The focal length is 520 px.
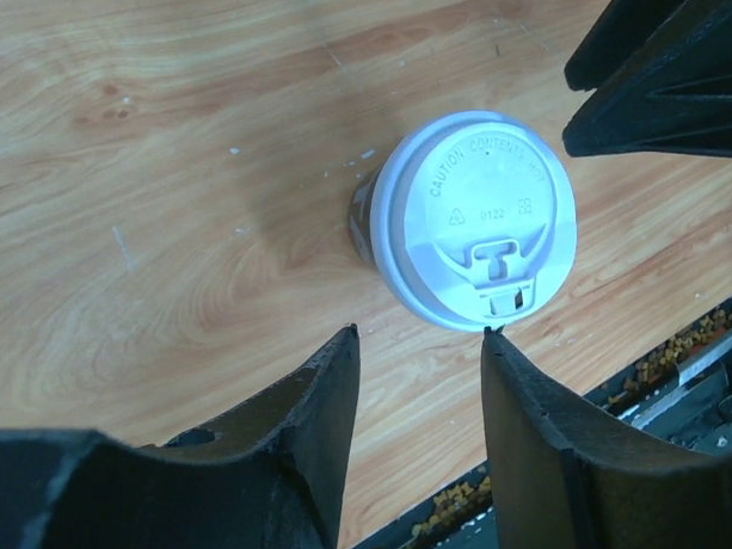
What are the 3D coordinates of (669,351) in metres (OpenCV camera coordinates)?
(0.248, 0.063, 0.395)

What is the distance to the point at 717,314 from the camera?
1.331ft

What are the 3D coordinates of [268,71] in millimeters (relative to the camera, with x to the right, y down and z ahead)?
(-49, -103, 269)

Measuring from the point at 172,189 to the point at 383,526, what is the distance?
23.0cm

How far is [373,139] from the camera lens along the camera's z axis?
289 mm

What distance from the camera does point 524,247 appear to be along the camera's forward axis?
20.4 cm

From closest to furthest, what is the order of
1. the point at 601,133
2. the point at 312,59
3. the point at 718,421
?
the point at 601,133
the point at 312,59
the point at 718,421

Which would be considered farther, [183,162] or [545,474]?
[183,162]

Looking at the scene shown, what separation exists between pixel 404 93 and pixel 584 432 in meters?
0.25

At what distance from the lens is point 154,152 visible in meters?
0.26

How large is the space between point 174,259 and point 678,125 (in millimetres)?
228

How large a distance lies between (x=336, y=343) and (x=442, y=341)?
196 millimetres

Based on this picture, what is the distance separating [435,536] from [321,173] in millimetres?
246

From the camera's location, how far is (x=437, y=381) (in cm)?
31.8

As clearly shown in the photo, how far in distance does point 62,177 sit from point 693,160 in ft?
1.33

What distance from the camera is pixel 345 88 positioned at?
28.2 centimetres

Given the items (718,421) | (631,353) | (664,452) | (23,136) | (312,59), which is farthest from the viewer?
(718,421)

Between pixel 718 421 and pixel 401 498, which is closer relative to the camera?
pixel 401 498

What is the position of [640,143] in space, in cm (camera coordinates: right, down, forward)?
(9.8, -4.7, 17.4)

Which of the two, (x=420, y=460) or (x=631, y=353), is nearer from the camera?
(x=420, y=460)

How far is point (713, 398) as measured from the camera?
40.3 cm

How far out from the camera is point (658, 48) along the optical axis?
0.477 ft

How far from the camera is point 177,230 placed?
0.27 m
